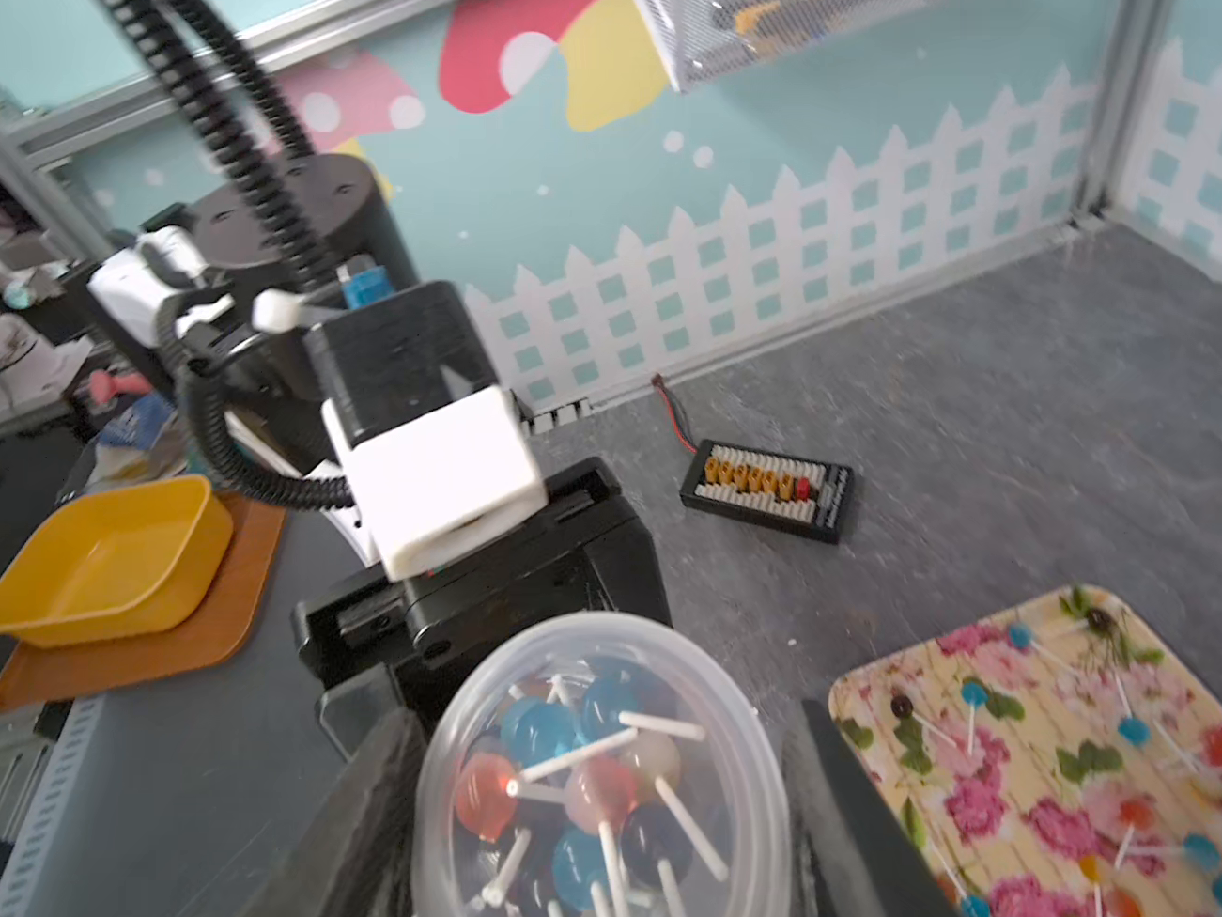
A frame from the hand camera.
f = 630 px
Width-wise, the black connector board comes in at 0.062 m.
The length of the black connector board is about 0.132 m.
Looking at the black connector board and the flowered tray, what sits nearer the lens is the flowered tray.
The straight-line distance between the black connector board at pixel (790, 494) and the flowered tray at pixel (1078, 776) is 0.234 m.
